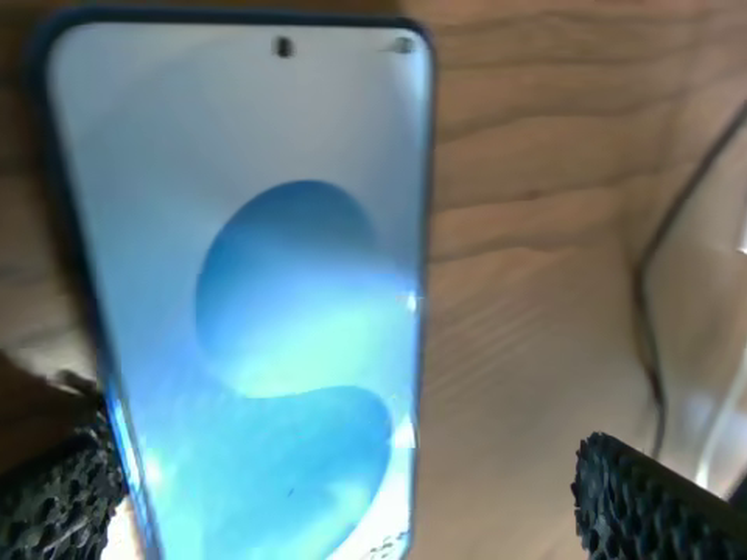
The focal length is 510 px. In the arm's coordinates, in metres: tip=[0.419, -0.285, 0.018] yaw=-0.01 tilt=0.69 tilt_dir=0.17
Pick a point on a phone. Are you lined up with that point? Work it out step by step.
Phone: at (240, 122)
Going straight down, the gripper lands at: (280, 405)
Error right in the image: about -0.005 m
Error up in the image: about 0.060 m
Image right, in the arm's axes = (cos(yaw), sin(yaw)) = (cos(-0.01), sin(-0.01)) = (1.000, -0.010)
Image up, in the arm's axes = (-sin(yaw), cos(yaw)) = (0.010, 1.000)
Move = error right * image right + error up * image up = -0.005 * (1.000, -0.010) + 0.060 * (0.010, 1.000) = (-0.004, 0.060) m
New position = tip + move = (0.419, -0.285) + (-0.004, 0.060) = (0.415, -0.225) m
Distance to move = sqrt((-0.004)^2 + 0.060^2) = 0.060 m
Lined up (within 0.02 m)? 0.060 >= 0.02, so no
